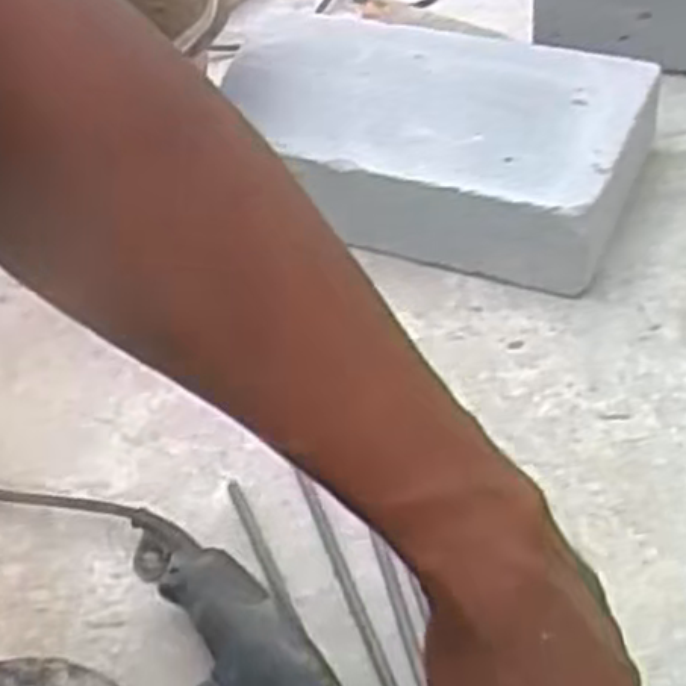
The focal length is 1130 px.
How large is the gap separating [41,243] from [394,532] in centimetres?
13.9

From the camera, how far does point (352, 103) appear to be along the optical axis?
0.844 m

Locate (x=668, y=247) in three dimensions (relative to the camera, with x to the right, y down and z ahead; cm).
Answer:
(23.3, -6.8, 79.9)

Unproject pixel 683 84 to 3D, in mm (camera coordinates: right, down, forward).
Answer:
(288, -218, 933)

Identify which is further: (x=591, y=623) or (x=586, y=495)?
(x=586, y=495)

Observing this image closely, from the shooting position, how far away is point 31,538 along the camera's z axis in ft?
2.190

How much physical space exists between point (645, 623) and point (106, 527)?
0.306m

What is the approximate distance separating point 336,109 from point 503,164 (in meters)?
0.147

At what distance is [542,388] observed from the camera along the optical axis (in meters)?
0.719

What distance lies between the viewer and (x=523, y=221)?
753 mm

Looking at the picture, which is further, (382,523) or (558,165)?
(558,165)

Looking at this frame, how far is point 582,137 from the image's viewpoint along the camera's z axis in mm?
773

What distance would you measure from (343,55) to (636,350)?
0.341 m

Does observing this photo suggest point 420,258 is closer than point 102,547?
No

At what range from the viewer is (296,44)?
0.908 metres

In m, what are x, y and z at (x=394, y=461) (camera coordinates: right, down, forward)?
(0.016, 0.036, 0.345)

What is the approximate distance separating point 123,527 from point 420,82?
0.400 meters

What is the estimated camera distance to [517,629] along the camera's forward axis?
385mm

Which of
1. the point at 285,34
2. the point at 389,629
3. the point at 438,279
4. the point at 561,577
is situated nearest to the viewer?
the point at 561,577

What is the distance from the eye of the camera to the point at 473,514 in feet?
1.189

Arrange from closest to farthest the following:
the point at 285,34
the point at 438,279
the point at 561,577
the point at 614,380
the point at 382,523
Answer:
the point at 382,523, the point at 561,577, the point at 614,380, the point at 438,279, the point at 285,34

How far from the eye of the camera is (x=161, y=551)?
25.08 inches

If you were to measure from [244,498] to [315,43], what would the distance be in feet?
1.343
